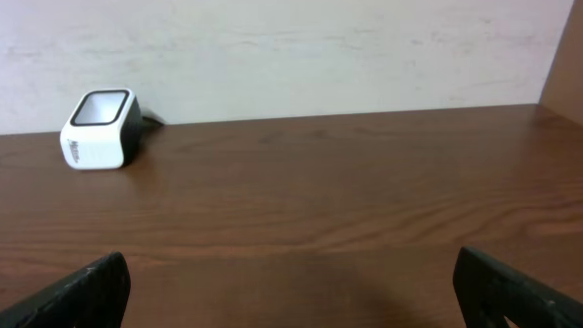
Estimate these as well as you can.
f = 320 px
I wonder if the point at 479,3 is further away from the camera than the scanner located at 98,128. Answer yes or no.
yes
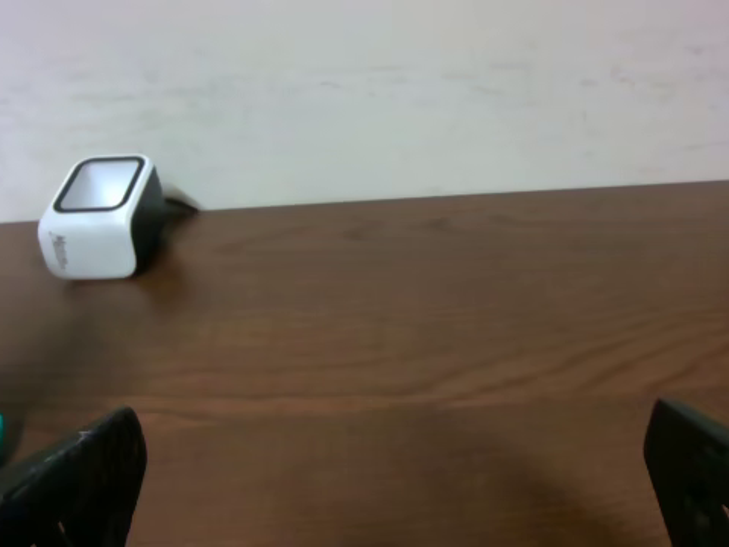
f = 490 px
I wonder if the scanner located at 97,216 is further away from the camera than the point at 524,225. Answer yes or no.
no
